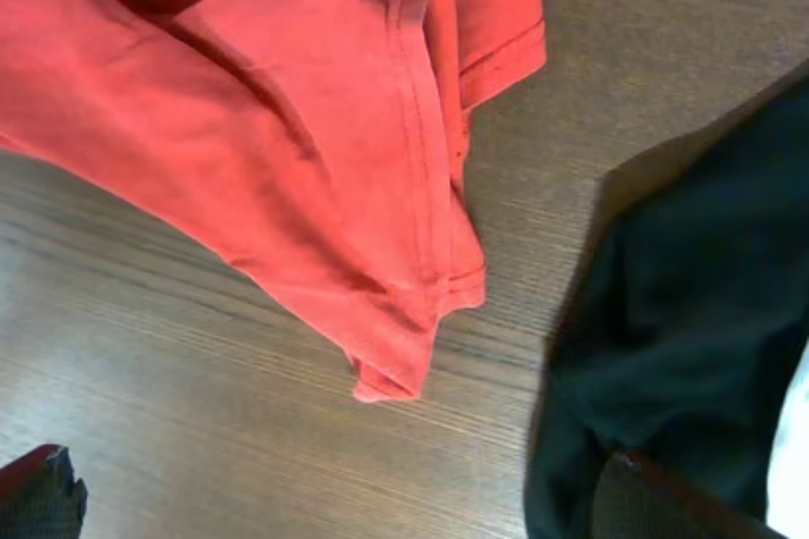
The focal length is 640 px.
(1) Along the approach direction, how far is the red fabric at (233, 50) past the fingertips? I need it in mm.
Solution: Something like 197 millimeters.
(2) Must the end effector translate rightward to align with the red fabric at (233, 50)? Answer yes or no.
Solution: no
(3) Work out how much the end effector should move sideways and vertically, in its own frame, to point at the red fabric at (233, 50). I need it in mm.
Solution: In the gripper's frame, pointing the fingers straight at the red fabric at (233, 50) calls for a shift of 43 millimeters to the left and 36 millimeters up.
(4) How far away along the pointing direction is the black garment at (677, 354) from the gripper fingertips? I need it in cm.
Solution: About 13.4 centimeters.
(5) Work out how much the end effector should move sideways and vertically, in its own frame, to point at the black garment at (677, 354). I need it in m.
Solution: Move the gripper 0.130 meters to the right and 0.067 meters down.
